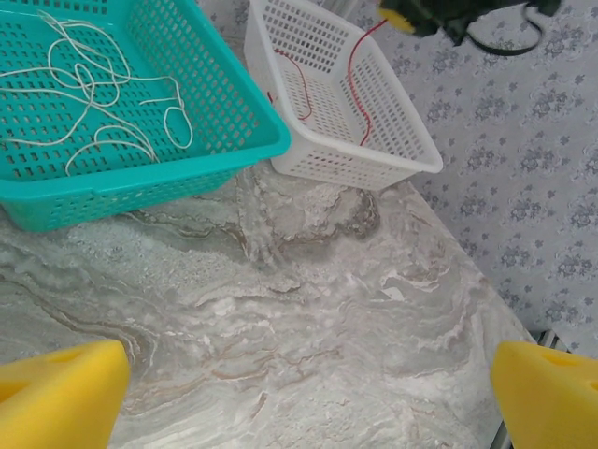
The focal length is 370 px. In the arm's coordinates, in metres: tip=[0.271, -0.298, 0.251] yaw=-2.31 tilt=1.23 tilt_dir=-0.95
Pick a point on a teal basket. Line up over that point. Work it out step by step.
Teal basket: pixel (187, 173)
Spot straight below the gripper: below the image
Gap right in the image ≈ -0.034 m
Gap up in the image ≈ 0.177 m
Image right, in the arm's axes = (cos(yaw), sin(yaw)) = (cos(-2.31), sin(-2.31)) = (-0.674, -0.739)
Image up, in the arm's axes = (-sin(yaw), cos(yaw)) = (0.739, -0.674)
Move = gap right × image right + gap up × image up = -0.034 × (-0.674, -0.739) + 0.177 × (0.739, -0.674) = (0.154, -0.094) m
New position = tip + move = (0.271, -0.298) + (0.154, -0.094) = (0.425, -0.392) m
Distance to move = √(0.154² + (-0.094)²) = 0.180 m
Lined up before moving (within 0.02 m)? 0.180 ≥ 0.02, so no
